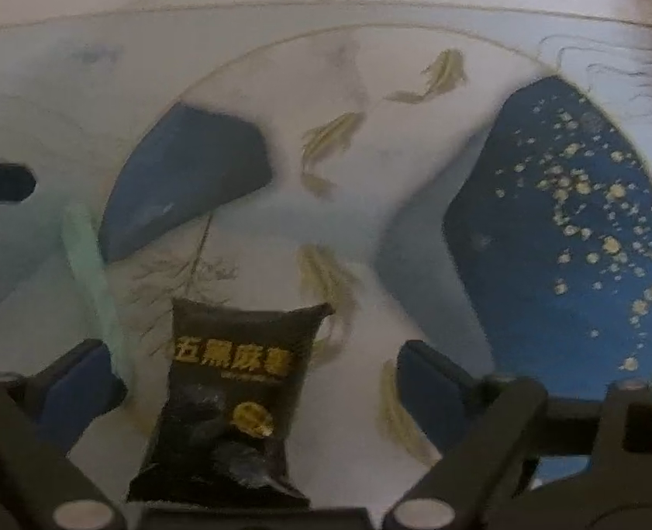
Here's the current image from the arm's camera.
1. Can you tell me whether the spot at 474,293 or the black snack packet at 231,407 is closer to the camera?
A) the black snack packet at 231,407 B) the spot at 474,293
A)
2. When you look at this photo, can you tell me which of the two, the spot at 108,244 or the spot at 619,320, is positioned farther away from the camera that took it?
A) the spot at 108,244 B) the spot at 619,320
A)
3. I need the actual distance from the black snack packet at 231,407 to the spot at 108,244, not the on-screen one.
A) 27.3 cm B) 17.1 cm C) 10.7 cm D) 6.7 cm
C)
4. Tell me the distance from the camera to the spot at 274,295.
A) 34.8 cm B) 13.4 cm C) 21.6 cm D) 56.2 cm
C)
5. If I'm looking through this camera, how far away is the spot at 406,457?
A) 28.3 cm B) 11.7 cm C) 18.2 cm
C)
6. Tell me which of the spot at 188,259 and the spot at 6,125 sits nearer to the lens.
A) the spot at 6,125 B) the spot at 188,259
B)
